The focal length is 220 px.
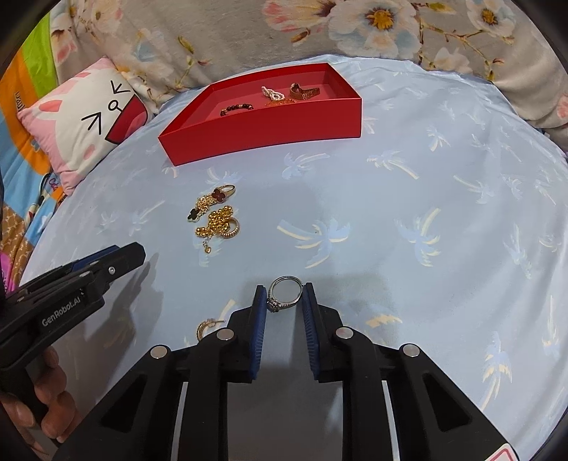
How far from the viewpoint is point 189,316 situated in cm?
13.1

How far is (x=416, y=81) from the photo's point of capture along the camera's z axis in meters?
0.294

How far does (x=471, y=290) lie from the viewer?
10.4 centimetres

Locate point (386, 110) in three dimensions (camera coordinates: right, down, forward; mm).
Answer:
(148, -188, 258)

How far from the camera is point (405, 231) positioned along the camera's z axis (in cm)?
14.1

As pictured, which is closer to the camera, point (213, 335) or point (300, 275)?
point (213, 335)

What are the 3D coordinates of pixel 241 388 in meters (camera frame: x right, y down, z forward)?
(-0.024, 0.083, 0.100)

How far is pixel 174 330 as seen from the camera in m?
0.126

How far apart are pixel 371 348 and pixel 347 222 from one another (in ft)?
0.336

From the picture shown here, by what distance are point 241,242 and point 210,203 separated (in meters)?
0.060

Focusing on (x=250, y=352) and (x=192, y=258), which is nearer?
(x=250, y=352)

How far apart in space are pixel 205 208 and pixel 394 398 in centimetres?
19.3

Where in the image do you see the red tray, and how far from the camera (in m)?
[270, 128], 0.218 m

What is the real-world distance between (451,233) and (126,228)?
1.015 ft

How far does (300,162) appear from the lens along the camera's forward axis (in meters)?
0.208

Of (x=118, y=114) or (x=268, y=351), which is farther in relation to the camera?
(x=118, y=114)

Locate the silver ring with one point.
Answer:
(284, 293)

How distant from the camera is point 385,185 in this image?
17.2 centimetres

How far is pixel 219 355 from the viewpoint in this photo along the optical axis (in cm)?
6.6
